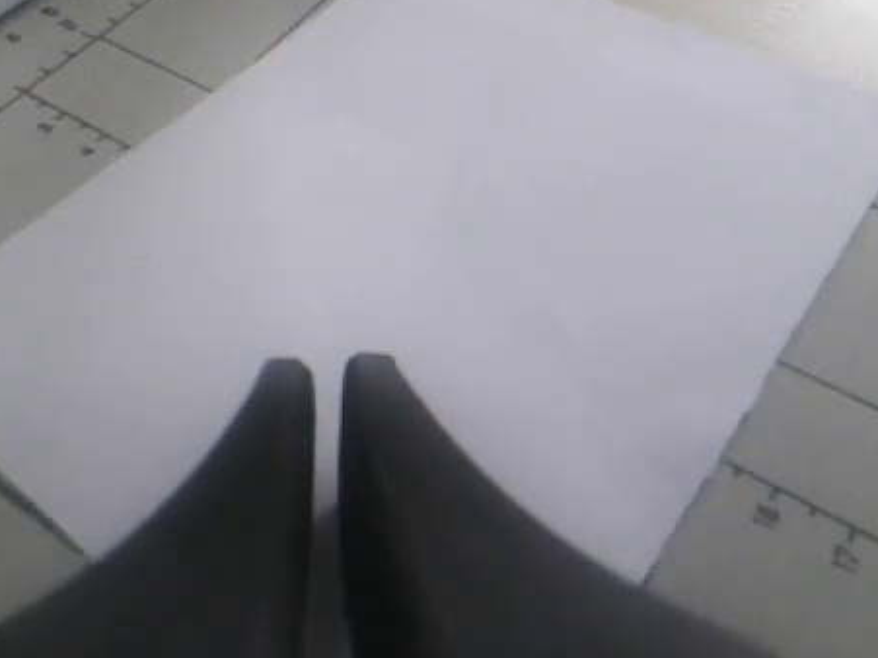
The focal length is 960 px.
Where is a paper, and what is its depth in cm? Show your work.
Location: (512, 183)
Edge pixels: (163, 132), (715, 460)
Span in the image = √((715 − 163)² + (460 − 132)²) = 642 px
Physical span ≈ 10.7 cm
Depth = focal length × physical span ÷ span in the image = 960 × 10.7 ÷ 642 = 16.0 cm
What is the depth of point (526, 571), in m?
0.069
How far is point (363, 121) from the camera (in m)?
0.183
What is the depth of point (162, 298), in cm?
15.3
